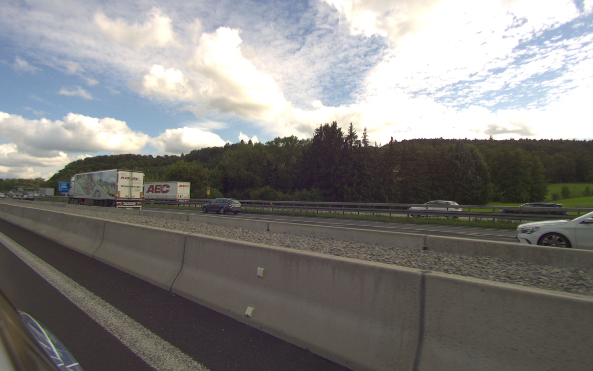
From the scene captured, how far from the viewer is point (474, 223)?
19042mm

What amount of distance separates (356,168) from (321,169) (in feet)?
25.3

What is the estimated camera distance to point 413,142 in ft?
243

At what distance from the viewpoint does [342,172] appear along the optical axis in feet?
219

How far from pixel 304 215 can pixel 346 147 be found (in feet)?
148

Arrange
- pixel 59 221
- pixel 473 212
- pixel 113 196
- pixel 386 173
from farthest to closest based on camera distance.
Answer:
1. pixel 386 173
2. pixel 113 196
3. pixel 473 212
4. pixel 59 221

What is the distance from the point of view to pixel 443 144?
7611cm

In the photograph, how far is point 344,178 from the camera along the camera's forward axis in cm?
6783

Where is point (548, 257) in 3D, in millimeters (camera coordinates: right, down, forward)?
(3165, 876, 3793)

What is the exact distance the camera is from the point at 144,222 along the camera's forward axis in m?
8.82

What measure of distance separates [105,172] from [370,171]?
53936 millimetres

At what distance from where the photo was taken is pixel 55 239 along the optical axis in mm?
9038

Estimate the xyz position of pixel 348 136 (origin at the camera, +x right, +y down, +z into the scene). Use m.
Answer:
(12.56, -10.41, 68.88)

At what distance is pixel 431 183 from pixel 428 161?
5.78 meters

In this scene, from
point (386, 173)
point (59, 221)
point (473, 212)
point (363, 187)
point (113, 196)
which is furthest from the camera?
point (386, 173)

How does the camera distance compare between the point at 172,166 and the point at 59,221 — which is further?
the point at 172,166

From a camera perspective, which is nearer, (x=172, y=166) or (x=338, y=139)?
(x=338, y=139)

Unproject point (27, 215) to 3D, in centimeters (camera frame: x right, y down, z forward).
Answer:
(-1112, 126, 1297)

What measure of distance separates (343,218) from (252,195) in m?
52.8

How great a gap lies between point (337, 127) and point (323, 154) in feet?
23.7

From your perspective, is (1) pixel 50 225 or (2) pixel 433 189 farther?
(2) pixel 433 189

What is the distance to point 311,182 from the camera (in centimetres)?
7877

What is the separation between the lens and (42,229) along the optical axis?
34.6 ft
